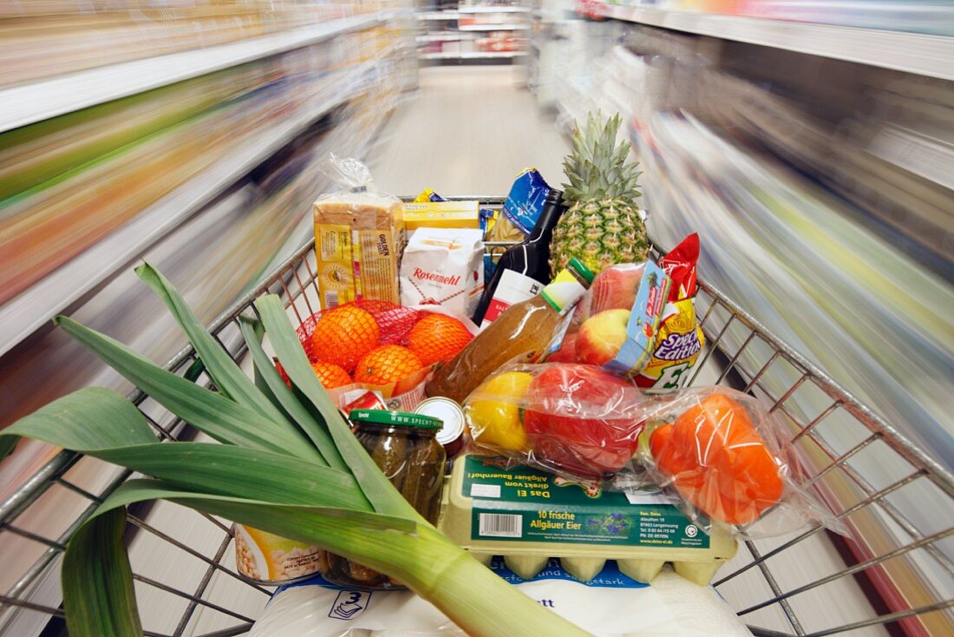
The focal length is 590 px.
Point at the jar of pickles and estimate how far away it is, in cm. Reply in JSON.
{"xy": [402, 469], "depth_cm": 48.3}
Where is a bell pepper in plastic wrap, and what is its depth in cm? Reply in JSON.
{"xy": [557, 418], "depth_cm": 50.1}
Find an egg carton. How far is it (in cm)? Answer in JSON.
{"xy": [572, 524], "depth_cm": 49.1}
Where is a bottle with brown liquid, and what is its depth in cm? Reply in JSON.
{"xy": [512, 335], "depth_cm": 63.8}
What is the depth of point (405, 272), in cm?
80.5
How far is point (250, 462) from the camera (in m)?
0.395
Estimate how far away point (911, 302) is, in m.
0.597
